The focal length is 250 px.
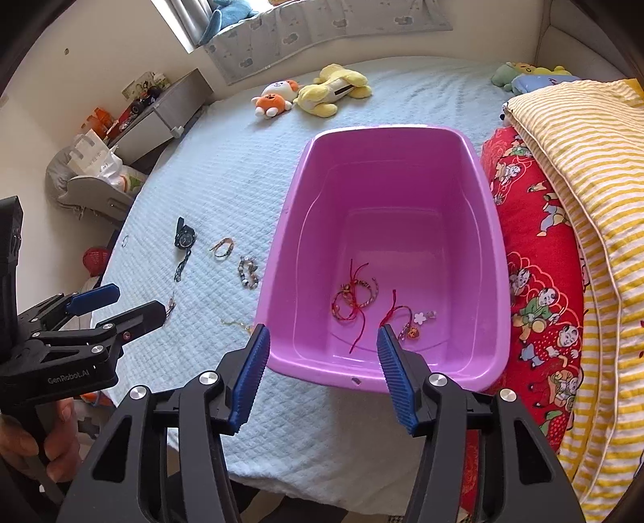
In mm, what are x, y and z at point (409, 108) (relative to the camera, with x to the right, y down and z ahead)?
(261, -502, 592)

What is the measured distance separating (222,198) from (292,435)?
2.013 feet

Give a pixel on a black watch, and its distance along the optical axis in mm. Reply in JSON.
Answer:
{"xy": [184, 237], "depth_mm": 589}

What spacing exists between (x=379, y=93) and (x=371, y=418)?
908 mm

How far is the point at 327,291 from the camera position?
41.7 centimetres

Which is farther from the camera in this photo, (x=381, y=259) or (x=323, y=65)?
(x=323, y=65)

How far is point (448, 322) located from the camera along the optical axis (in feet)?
1.166

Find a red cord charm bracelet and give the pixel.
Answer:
(407, 318)

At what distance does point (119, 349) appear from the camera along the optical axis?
0.098m

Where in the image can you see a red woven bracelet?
(351,300)

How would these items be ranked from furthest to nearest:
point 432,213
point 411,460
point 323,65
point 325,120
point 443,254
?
point 323,65 > point 325,120 > point 432,213 > point 443,254 > point 411,460

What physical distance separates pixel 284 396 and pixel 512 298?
37.5 cm

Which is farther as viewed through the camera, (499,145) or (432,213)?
(432,213)

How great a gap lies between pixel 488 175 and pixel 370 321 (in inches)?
12.86

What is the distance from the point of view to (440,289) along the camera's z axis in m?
0.385

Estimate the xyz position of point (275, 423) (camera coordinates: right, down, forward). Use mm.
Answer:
(-83, 258, 370)

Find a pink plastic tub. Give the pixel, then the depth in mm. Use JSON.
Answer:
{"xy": [475, 192], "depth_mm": 255}

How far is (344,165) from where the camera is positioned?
0.397 metres

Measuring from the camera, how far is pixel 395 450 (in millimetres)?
301

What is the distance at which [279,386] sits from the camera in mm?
396

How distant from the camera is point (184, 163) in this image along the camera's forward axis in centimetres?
83.1
